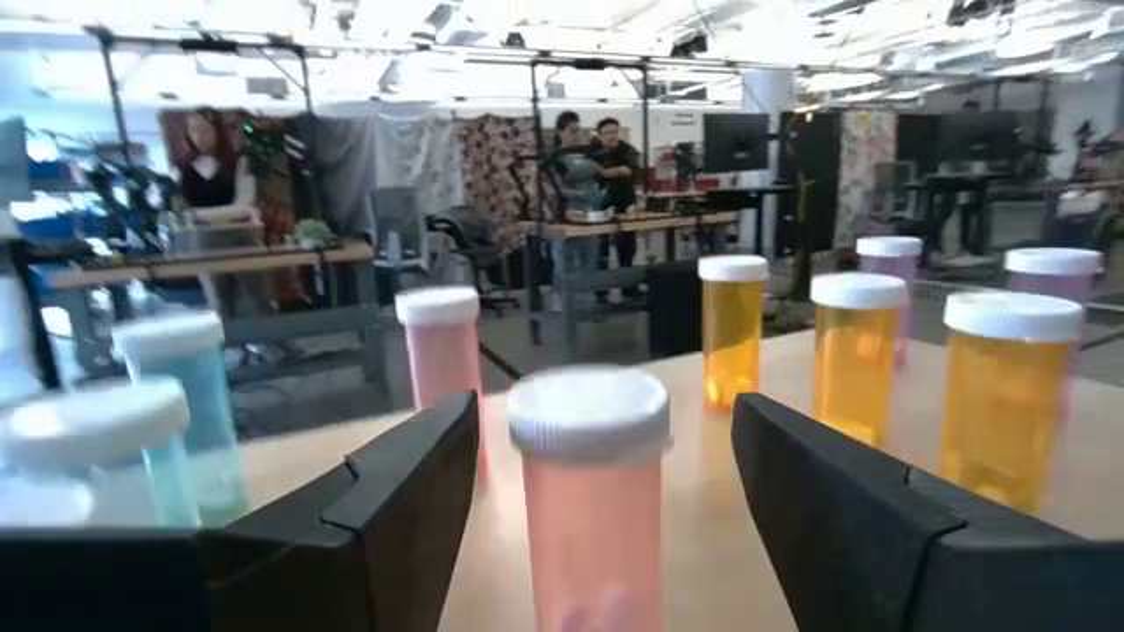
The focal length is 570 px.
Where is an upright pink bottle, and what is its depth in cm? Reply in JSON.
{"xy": [589, 483], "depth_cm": 9.0}
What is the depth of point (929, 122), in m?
4.369
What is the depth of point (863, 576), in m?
0.069
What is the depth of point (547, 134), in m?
3.738
